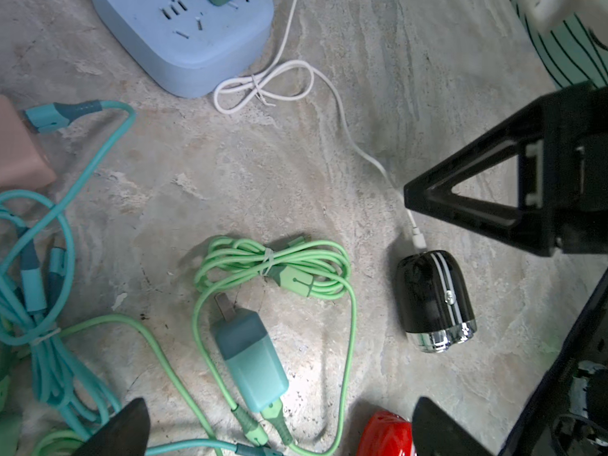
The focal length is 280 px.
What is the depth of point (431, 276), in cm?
20.7
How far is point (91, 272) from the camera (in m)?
0.16
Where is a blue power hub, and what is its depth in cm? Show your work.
Position in the image: (245, 345)
Edges: (232, 318), (272, 402)
Span in pixels = √((272 − 232)² + (402 − 318)²) = 93 px
True span ≈ 4.8 cm
Distance = focal length × true span / span in pixels = 280 × 4.8 / 93 = 14.5 cm
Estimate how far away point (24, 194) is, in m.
0.13
